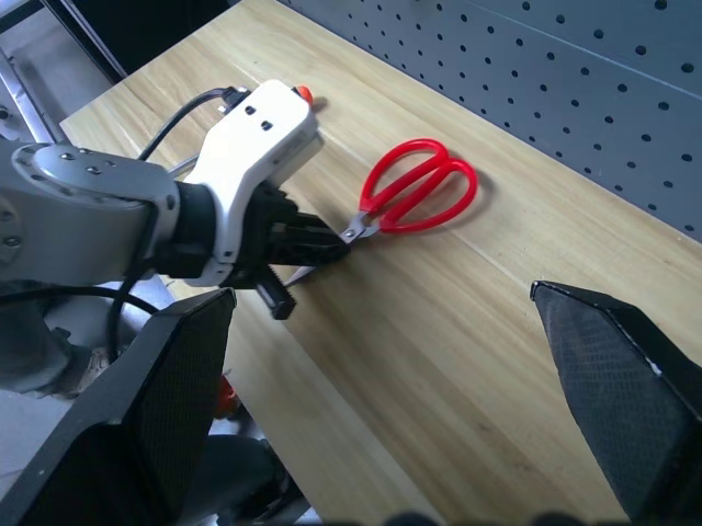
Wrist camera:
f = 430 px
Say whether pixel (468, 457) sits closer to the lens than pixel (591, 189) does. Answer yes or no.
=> yes
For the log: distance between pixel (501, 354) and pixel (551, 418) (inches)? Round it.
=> About 2 in apart.
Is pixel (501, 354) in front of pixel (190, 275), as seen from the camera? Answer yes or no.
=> no
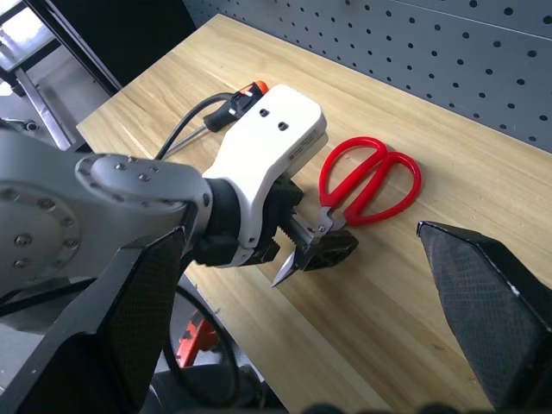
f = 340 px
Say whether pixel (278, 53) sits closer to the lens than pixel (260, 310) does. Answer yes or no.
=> no
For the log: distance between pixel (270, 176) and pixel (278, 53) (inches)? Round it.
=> About 13 in apart.
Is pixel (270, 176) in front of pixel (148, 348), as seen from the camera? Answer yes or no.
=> no
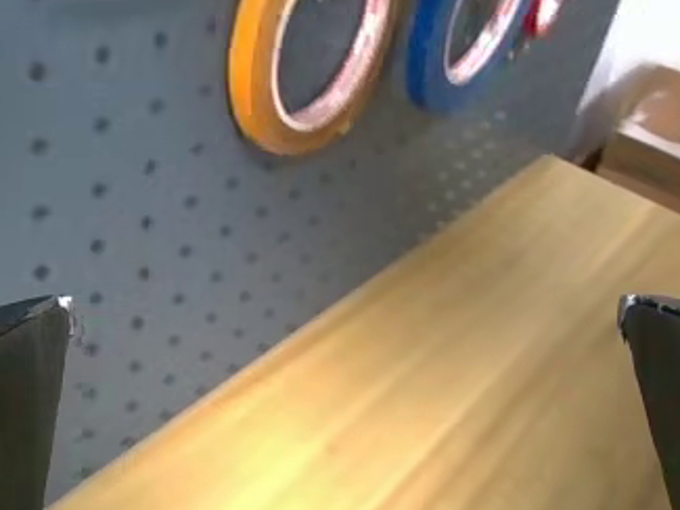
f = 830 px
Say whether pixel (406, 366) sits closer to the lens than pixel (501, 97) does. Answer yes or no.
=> yes
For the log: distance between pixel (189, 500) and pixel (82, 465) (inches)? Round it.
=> About 2 in apart.
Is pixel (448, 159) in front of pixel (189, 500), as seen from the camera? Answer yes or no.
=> no
